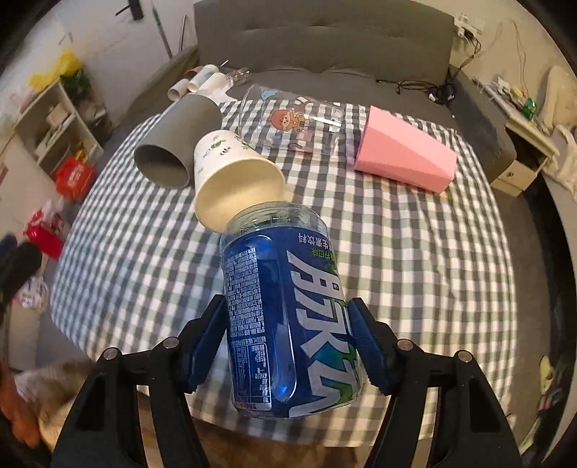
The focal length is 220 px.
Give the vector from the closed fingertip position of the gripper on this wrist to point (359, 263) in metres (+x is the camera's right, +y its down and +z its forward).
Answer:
(0.056, -0.019, 0.043)

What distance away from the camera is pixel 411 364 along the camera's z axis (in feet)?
0.200

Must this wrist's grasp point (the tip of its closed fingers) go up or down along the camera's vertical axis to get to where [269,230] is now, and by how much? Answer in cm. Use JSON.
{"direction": "up", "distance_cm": 4.2}

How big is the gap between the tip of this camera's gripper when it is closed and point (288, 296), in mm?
39

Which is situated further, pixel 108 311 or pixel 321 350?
pixel 108 311

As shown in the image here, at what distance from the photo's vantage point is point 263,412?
7.1 cm

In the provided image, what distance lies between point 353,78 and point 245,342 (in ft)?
3.221

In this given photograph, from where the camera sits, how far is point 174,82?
2.316 feet

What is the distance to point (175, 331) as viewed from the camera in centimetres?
15.5

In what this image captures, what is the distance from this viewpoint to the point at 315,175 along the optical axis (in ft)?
0.705

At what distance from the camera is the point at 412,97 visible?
0.642 metres

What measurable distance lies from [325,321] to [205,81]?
1.008 metres

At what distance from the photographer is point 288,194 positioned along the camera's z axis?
8.11 inches

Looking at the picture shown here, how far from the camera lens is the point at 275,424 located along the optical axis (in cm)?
12.0

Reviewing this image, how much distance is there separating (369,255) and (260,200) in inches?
4.00

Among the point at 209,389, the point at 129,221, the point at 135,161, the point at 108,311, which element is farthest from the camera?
the point at 129,221

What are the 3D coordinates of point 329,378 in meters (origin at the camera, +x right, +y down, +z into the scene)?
(0.017, 0.055, 0.076)

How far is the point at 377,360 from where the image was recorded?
0.070 m

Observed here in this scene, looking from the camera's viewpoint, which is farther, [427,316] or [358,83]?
[358,83]

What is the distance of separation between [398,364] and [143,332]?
194 millimetres

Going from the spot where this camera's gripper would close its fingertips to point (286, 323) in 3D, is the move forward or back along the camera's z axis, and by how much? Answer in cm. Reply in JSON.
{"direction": "back", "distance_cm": 4.3}

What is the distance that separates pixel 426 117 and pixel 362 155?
0.688 metres

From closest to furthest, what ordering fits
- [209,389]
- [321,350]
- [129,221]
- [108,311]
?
[321,350]
[209,389]
[108,311]
[129,221]

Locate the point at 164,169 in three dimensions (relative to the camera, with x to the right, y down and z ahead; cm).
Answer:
(-14.7, -8.7, 22.5)

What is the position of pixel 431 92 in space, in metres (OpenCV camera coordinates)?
(0.612, -0.639, 0.641)

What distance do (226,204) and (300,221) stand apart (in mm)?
83

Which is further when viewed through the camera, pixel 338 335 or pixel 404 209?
pixel 404 209
